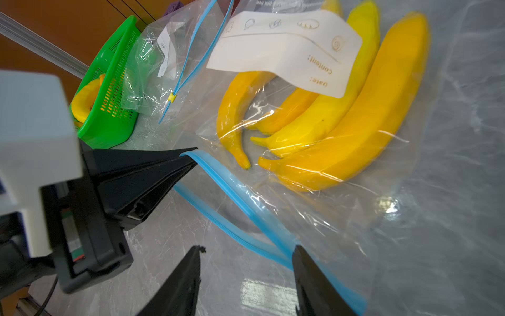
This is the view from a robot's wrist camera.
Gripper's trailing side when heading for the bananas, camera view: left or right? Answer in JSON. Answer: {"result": "left"}
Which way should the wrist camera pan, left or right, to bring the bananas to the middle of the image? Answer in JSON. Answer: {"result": "right"}
